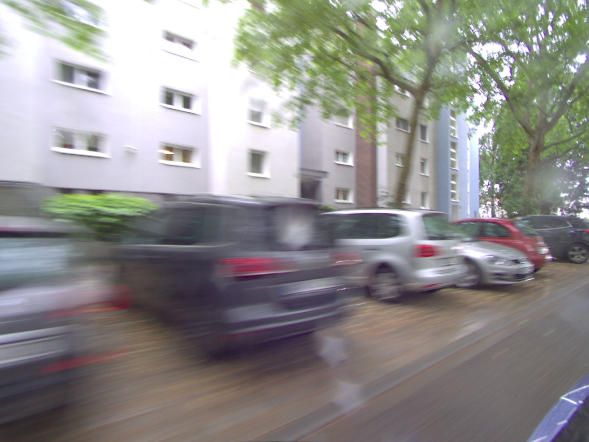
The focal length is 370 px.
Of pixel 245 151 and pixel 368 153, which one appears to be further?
pixel 368 153

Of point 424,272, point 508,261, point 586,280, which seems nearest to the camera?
point 424,272

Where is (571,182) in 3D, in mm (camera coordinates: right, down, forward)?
(31343, -4186, 42884)

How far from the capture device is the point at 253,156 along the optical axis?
20396mm

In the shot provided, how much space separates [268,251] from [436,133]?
106 ft

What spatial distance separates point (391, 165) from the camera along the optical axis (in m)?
27.5

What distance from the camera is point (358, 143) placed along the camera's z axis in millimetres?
28107

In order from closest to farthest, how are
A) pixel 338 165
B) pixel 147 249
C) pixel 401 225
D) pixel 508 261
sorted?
pixel 147 249 → pixel 401 225 → pixel 508 261 → pixel 338 165

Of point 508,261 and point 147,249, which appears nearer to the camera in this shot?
point 147,249

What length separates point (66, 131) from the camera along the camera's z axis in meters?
15.4

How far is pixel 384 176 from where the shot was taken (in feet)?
90.1

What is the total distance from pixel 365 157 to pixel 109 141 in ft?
58.9

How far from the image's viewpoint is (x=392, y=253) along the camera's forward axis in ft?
21.2

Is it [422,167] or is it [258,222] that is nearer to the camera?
[258,222]

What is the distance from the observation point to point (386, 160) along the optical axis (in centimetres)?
2731

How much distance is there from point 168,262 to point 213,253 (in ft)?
3.54

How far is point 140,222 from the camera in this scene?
17.6 feet

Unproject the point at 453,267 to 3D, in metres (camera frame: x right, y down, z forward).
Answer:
(2.76, 0.78, 6.51)

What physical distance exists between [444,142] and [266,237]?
106 ft

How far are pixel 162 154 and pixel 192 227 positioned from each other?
1843 centimetres

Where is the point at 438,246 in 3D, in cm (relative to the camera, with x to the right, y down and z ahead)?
(244, 42, 632)

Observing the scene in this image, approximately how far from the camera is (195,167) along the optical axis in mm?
18966

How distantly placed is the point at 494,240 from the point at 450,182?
25.0 metres
